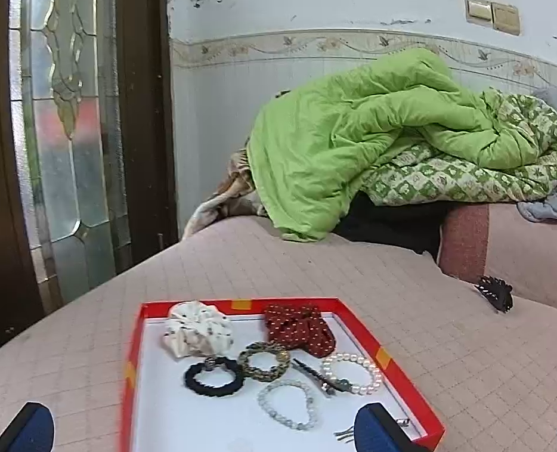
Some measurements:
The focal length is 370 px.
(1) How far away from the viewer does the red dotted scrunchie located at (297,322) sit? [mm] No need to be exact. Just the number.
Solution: 406
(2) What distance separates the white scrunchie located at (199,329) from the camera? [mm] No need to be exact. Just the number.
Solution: 350
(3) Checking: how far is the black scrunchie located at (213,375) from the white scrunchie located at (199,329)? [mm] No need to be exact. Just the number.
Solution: 50
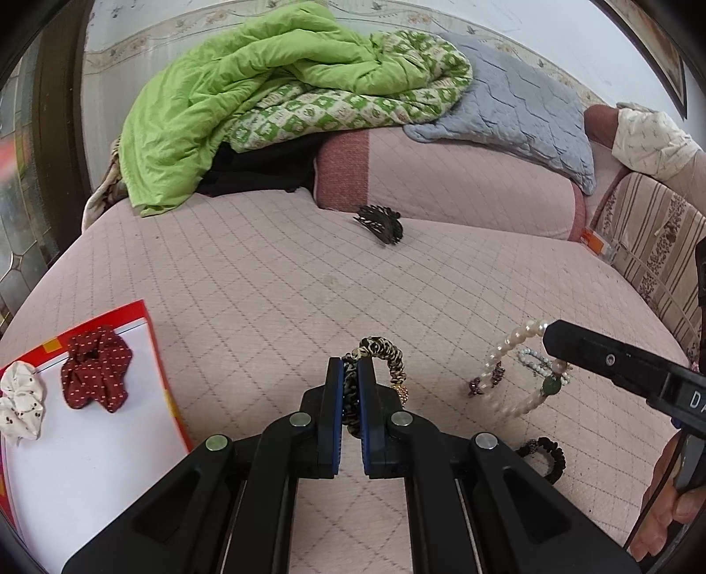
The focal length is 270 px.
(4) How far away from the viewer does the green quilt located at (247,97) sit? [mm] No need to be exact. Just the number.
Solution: 441
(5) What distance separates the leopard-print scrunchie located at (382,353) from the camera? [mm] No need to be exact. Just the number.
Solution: 139
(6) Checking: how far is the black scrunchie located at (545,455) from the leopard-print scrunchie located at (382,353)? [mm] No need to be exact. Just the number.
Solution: 199
